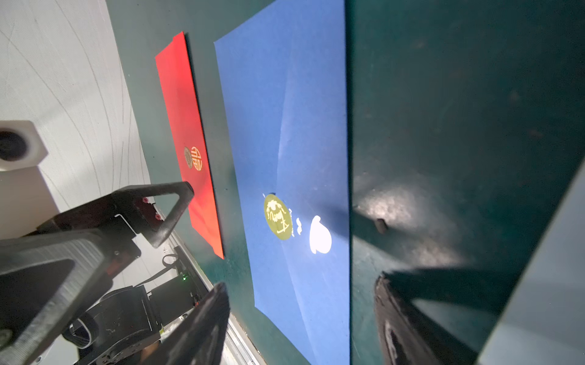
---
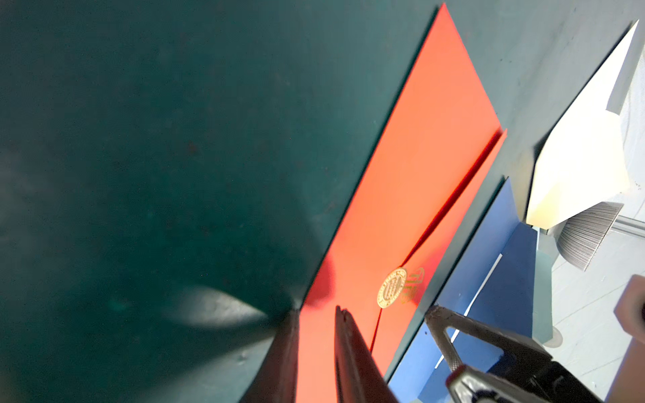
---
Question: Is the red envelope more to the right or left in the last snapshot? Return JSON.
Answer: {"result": "right"}

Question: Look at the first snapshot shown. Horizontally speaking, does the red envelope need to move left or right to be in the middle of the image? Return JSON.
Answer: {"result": "right"}

